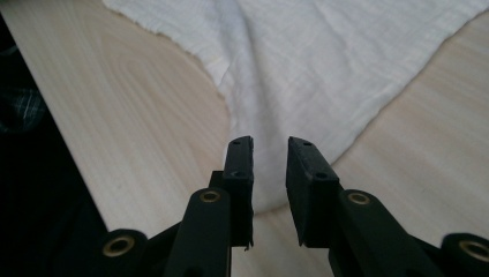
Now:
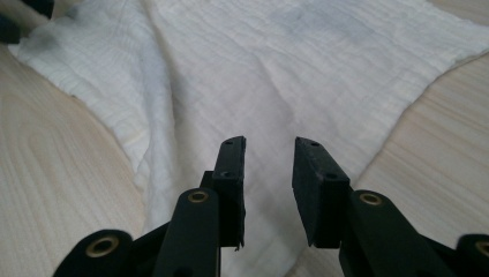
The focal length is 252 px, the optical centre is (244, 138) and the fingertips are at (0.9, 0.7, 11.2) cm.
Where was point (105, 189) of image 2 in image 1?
[194, 99]
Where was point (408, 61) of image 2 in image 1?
[450, 3]
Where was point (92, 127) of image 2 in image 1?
[177, 57]
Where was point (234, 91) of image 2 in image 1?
[294, 28]
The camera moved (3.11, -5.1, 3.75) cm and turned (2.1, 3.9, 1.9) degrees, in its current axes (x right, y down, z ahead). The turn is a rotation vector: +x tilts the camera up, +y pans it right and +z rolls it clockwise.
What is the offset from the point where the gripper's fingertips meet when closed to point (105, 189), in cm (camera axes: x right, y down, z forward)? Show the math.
Match in image 1: (194, 99)
Lens distortion: small
Without the rotation = (194, 99) rotated by (-2.1, -3.9, -1.9) degrees = (175, 110)
Disparity in y = 110 - 189 = -79 px
Pixels from centre = 110 - 138 = -28 px
Depth = (focal length * move down - pixels from centre * move ahead) / disparity = (252 * (-5.1) - (-28) * 3.75) / (-79) = (-1285.2 - (-105)) / (-79) = -1180.2 / (-79) = 14.9 cm
Right of the camera = (x - centre x) * depth / focal length = (105 - 244) * 14.9 / 252 = -8.2 cm
Down from the camera = (y - centre y) * depth / focal length = (189 - 138) * 14.9 / 252 = 3.0 cm
Offset = (right, down, depth) - fingertips = (-8.2, 3.0, 14.9) - (0.9, 0.7, 11.2) = (-9.1, 2.3, 3.7) cm
Between the fingers? no
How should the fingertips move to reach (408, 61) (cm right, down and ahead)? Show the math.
Match in image 1: (450, 3)
Lens distortion: small
Without the rotation = (450, 3) rotated by (-2.1, -3.9, -1.9) degrees = (415, 15)
Disparity in y = 15 - 61 = -46 px
Pixels from centre = 15 - 138 = -123 px
Depth = (focal length * move down - pixels from centre * move ahead) / disparity = (252 * (-5.1) - (-123) * 3.75) / (-46) = (-1285.2 - (-461.25)) / (-46) = -823.95 / (-46) = 17.9 cm
Right of the camera ≈ 11.8 cm
Down from the camera ≈ -5.5 cm
Offset = (right, down, depth) - fingertips = (11.8, -5.5, 17.9) - (0.9, 0.7, 11.2) = (10.9, -6.2, 6.7) cm
Between the fingers? no
